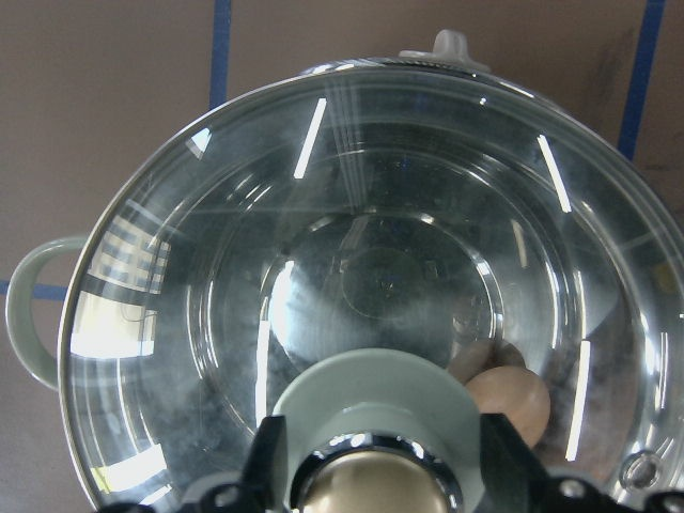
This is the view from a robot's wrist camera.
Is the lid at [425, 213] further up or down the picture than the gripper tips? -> In the picture, the lid at [425, 213] appears further up.
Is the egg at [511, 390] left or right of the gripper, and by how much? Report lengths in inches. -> It's 2.7in right.
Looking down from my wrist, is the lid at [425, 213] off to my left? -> Nope.
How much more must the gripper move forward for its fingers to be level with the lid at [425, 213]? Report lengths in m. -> Close to 0.084m.
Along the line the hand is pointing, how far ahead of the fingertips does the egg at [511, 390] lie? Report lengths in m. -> Roughly 0.077m.
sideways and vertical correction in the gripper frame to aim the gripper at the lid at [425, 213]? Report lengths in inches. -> The gripper should go 1.1in right and 2.8in up.
